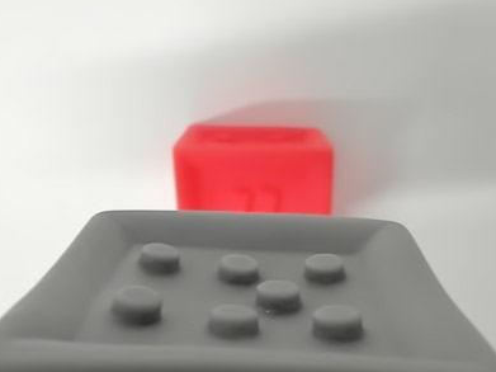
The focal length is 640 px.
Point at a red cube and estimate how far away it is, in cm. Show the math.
Location: (254, 169)
Edge pixels: (175, 166), (332, 171)
Size in pixels = √((332 - 175)² + (171 - 166)²) = 157 px
True size ≈ 5.4 cm
Depth = focal length · true size / size in pixels = 640 · 5.4 / 157 = 22.0 cm
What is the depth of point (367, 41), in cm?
25.4
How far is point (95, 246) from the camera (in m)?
0.096
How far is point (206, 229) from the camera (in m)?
0.104
